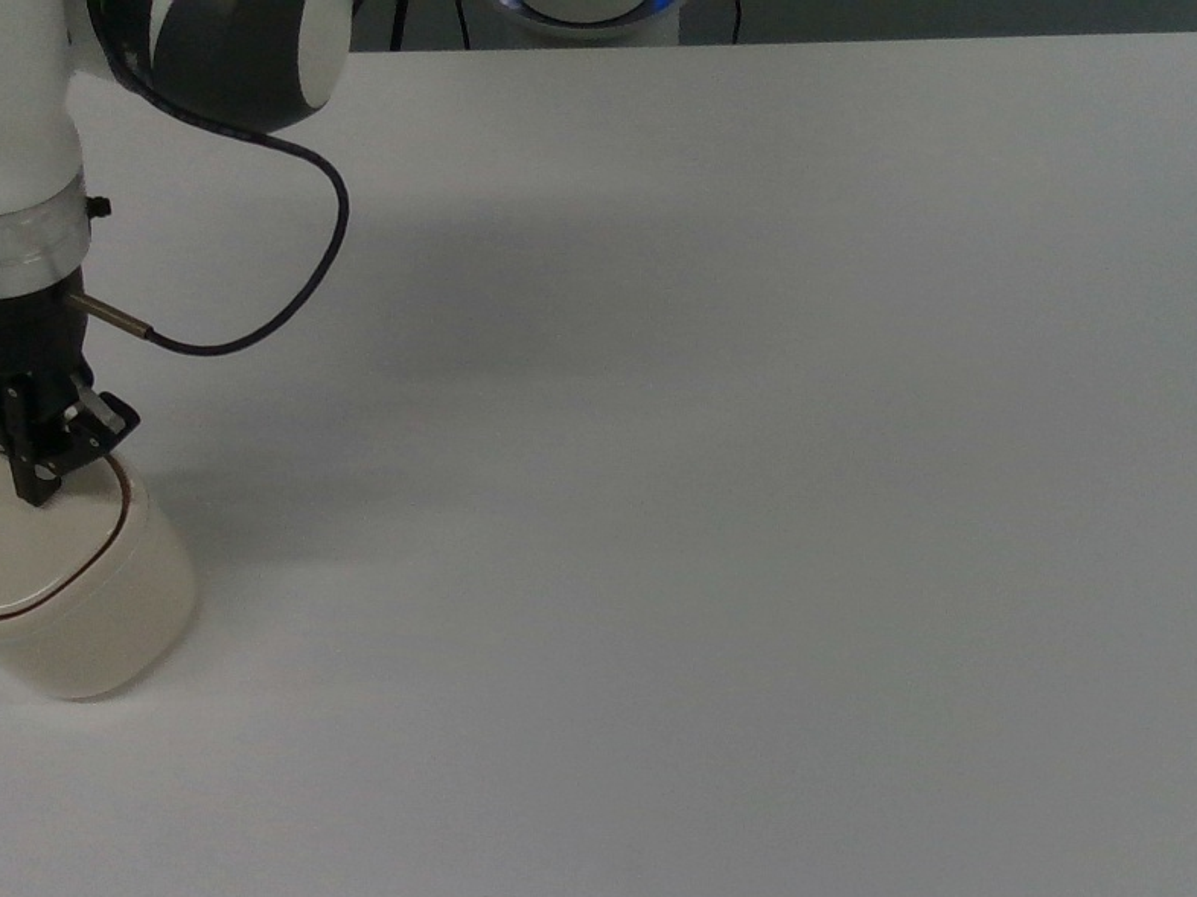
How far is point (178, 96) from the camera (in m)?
0.598
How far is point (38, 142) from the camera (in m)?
0.563
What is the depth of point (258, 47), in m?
0.573
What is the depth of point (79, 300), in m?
0.652
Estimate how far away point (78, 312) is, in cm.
65.5
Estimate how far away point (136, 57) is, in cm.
58.3
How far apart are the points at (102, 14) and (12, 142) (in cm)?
6.9
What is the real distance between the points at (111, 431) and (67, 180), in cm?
14.2
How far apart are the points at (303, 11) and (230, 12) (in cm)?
3.1
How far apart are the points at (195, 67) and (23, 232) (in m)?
0.102
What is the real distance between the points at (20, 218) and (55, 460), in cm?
17.3
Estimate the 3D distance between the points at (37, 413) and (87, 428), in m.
0.026
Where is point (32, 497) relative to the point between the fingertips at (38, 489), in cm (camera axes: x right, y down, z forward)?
0.3, 0.5, -1.4
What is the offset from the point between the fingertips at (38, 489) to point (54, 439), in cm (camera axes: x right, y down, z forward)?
2.8, -2.5, -4.0
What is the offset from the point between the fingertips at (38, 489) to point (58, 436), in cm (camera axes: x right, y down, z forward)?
2.9, -2.7, -3.9
